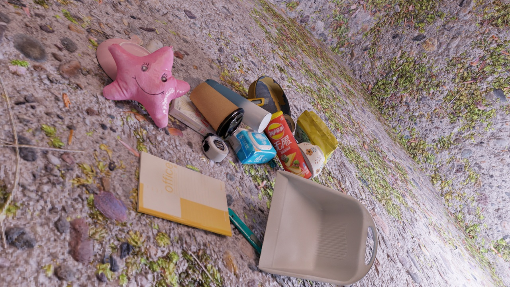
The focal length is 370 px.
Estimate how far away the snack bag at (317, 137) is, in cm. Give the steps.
Opposite edges: (297, 119), (334, 151)
True size ~ 16.3 cm
Size in pixels = sqrt((334 - 297)**2 + (151 - 119)**2) = 49 px
Distance = focal length * true size / size in pixels = 370 * 16.3 / 49 = 123.1 cm
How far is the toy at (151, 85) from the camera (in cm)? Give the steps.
Opposite edges: (103, 88), (189, 88)
True size ~ 19.1 cm
Size in pixels = 189 - 103 = 86 px
Distance = focal length * true size / size in pixels = 370 * 19.1 / 86 = 82.2 cm
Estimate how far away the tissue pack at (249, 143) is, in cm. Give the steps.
Opposite edges: (231, 146), (273, 146)
True size ~ 11.6 cm
Size in pixels = 273 - 231 = 42 px
Distance = focal length * true size / size in pixels = 370 * 11.6 / 42 = 102.2 cm
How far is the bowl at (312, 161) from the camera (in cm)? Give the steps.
Opposite edges: (302, 142), (316, 176)
True size ~ 11.3 cm
Size in pixels = sqrt((316 - 302)**2 + (176 - 142)**2) = 37 px
Distance = focal length * true size / size in pixels = 370 * 11.3 / 37 = 113.0 cm
